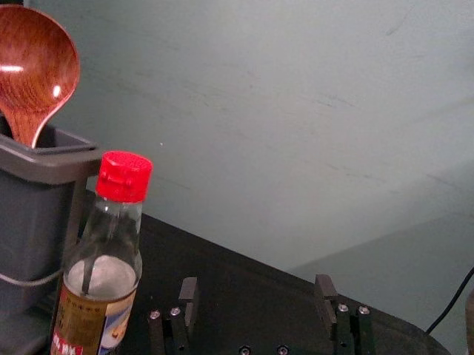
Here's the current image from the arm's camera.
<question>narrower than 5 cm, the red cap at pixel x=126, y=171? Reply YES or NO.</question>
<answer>YES</answer>
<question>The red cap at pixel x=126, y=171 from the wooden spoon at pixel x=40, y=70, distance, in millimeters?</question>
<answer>Estimated: 111 mm.</answer>
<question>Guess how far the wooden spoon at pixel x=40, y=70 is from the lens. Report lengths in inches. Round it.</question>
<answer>Roughly 8 in from the viewpoint.</answer>
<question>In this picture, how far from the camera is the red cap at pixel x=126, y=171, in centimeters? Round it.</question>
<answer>It's about 16 cm away.</answer>
